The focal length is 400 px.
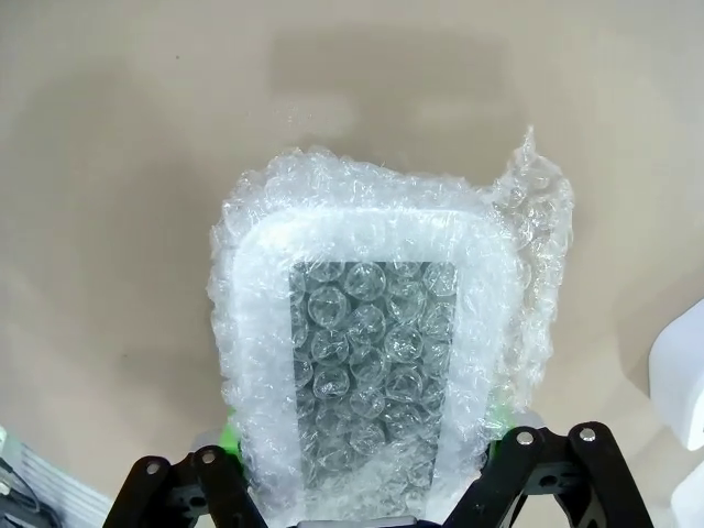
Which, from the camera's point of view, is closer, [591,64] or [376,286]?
[376,286]

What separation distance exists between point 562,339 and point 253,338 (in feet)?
0.473

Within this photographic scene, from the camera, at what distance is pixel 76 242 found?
0.454 feet

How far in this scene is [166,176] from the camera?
13.0cm

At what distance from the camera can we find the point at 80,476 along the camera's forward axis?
209mm

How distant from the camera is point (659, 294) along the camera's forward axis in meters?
0.160

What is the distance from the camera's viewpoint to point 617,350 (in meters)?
0.173

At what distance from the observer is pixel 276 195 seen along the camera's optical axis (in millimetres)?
85

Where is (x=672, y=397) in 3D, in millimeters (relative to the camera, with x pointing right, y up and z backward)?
(169, -68, -156)

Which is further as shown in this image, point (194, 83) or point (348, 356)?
point (194, 83)

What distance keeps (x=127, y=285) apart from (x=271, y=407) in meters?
0.095

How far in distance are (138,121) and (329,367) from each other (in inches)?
4.24

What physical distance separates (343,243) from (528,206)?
85mm

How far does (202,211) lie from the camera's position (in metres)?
0.136

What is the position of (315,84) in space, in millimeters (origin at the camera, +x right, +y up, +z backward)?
(-13, 60, -120)

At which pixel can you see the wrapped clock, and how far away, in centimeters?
[369,363], 9.3 centimeters

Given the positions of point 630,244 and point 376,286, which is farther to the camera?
point 630,244

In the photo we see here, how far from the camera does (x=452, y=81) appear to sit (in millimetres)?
121
